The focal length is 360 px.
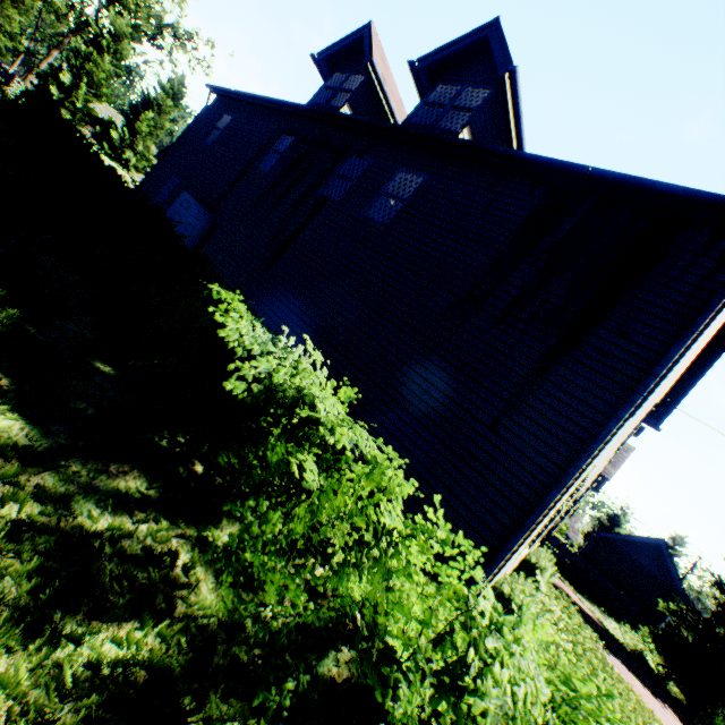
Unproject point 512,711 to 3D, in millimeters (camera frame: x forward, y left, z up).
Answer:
(1516, -628, -1461)

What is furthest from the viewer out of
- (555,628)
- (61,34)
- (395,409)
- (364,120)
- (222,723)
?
(61,34)

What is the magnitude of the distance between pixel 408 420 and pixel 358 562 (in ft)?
15.0

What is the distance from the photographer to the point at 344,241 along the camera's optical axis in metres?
9.09

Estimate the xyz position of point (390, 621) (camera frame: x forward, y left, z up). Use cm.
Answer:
(288, -22, -206)

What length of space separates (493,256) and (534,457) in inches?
151

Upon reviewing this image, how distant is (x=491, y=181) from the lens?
25.4 feet

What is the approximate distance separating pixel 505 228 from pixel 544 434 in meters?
4.09

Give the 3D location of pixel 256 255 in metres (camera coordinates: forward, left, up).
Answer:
(10.58, 3.09, 3.12)

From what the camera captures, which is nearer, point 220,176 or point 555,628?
point 555,628

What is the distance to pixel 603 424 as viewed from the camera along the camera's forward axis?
520cm

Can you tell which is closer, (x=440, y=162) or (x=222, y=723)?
(x=222, y=723)

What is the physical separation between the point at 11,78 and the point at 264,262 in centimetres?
4203

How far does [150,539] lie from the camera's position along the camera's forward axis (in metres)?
2.37

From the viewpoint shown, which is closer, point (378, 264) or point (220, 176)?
point (378, 264)

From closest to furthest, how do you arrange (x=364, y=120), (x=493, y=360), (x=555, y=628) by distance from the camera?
(x=493, y=360), (x=555, y=628), (x=364, y=120)

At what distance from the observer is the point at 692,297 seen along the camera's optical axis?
5.29 meters

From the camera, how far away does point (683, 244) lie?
221 inches

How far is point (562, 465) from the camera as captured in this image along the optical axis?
523 centimetres

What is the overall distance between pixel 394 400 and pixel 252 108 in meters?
14.3

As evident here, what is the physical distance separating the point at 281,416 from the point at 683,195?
6.78 meters

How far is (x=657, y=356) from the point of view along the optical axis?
521cm

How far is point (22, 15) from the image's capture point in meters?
28.6
